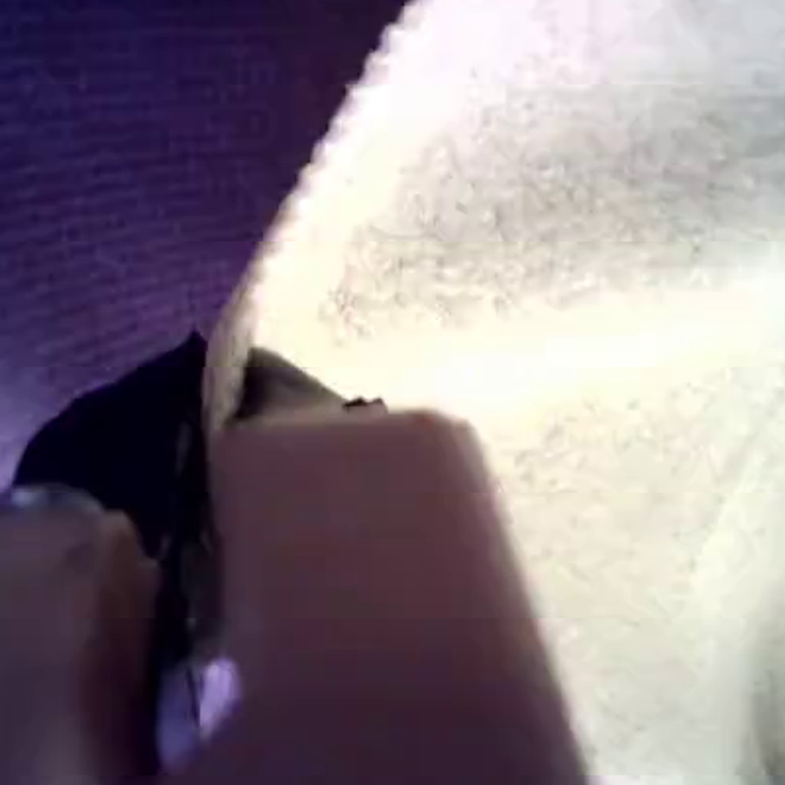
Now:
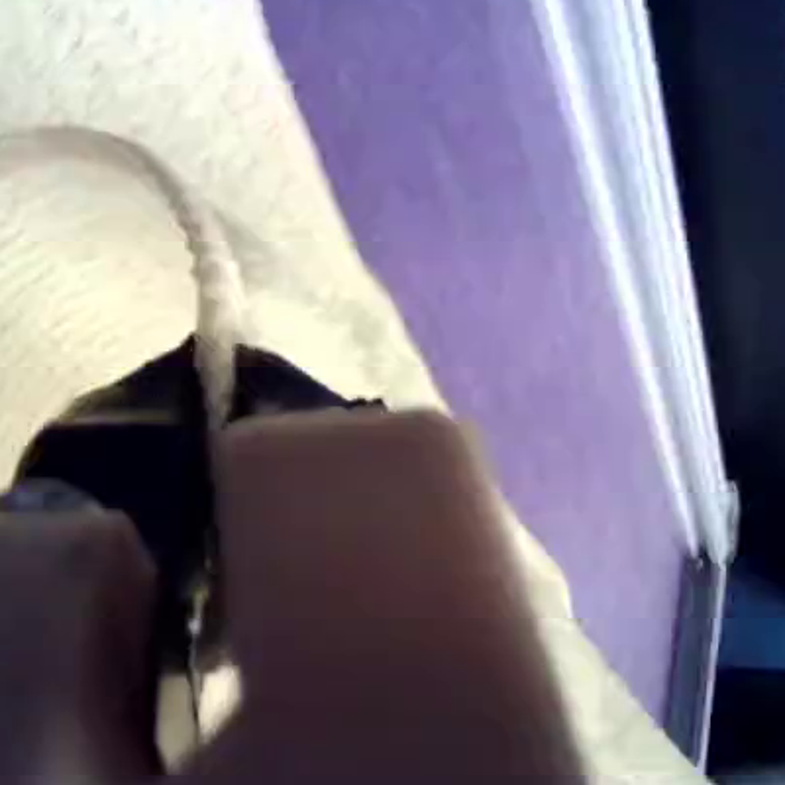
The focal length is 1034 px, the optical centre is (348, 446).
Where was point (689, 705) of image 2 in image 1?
out of view
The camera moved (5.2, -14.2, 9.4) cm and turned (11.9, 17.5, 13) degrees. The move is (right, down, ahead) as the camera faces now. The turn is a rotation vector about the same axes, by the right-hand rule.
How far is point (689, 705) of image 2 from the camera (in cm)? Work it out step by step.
Same point in image 1: out of view, so can't triangulate
Depth ≈ 58.1 cm
